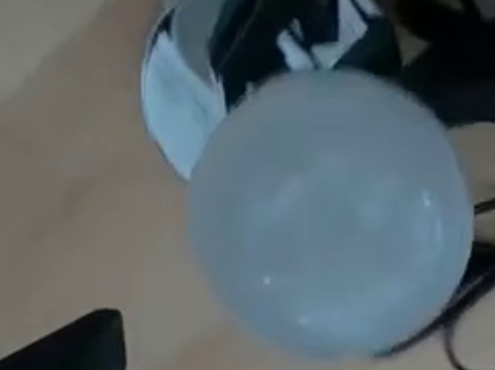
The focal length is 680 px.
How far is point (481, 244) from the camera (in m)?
0.31
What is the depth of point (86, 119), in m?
0.27
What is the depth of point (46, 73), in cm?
25.5
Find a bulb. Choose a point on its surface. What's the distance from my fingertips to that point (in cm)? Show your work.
Where the fingertips would meet: pixel (341, 334), depth ≈ 10.9 cm
Bulb: pixel (327, 194), depth ≈ 13.0 cm
Forward = object depth - fingertip depth = 13.0 - 10.9 = 2.1 cm
Right of the fingertips ≈ -0.1 cm
Down from the fingertips ≈ -2.3 cm
Distance = √(forward² + right² + down²) = √(2.1² + (-0.1)² + (-2.3)²) = 3.1 cm
